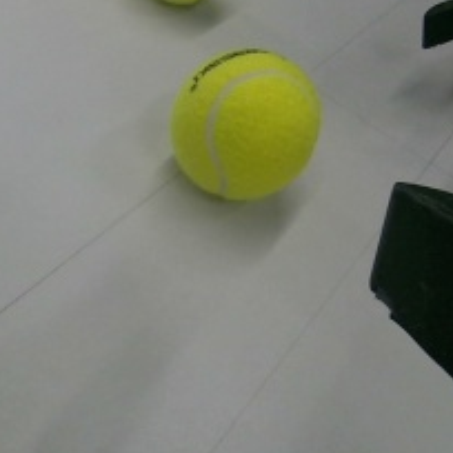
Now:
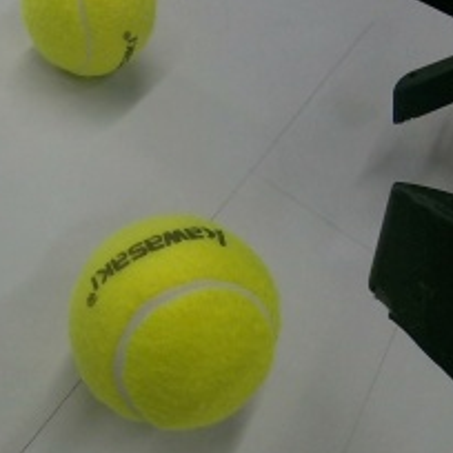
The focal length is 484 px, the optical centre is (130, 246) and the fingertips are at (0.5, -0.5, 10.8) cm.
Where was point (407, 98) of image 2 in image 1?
[434, 25]
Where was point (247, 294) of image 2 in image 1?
[301, 85]
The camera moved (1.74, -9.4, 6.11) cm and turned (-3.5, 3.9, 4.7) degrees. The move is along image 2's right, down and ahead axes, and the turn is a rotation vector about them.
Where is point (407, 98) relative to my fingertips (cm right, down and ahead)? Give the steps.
In image 1: (434, 25)
Lens distortion: small
Corrected for the turn = (434, 25) rotated by (3.5, -3.9, -4.7) degrees = (379, -25)
Shift in y = -25 - 98 = -123 px
Pixels from centre = -25 - 246 = -271 px
Depth = (focal length · move down - pixels from centre · move ahead) / shift = (484 · (-9.4) - (-271) · 6.11) / (-123) = (-4549.6 - (-1655.81)) / (-123) = -2893.79 / (-123) = 23.5 cm
Right of the camera ≈ 13.6 cm
Down from the camera ≈ -7.3 cm
Offset = (right, down, depth) - fingertips = (13.6, -7.3, 23.5) - (0.5, -0.5, 10.8) = (13.1, -6.8, 12.7) cm
If I closed now, would that point be between the fingertips? no
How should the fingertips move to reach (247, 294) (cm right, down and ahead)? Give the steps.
In image 1: (301, 85)
Lens distortion: small
Corrected for the turn = (301, 85) rotated by (3.5, -3.9, -4.7) degrees = (253, 43)
Shift in y = 43 - 294 = -251 px
Pixels from centre = 43 - 246 = -203 px
Depth = (focal length · move down - pixels from centre · move ahead) / shift = (484 · (-9.4) - (-203) · 6.11) / (-251) = (-4549.6 - (-1240.33)) / (-251) = -3309.27 / (-251) = 13.2 cm
Right of the camera = (x - centre x) · depth / focal length = (247 - 130) · 13.2 / 484 = 3.2 cm
Down from the camera = (y - centre y) · depth / focal length = (294 - 246) · 13.2 / 484 = 1.3 cm
Offset = (right, down, depth) - fingertips = (3.2, 1.3, 13.2) - (0.5, -0.5, 10.8) = (2.7, 1.8, 2.4) cm
If I closed now, would that point be between the fingertips? no
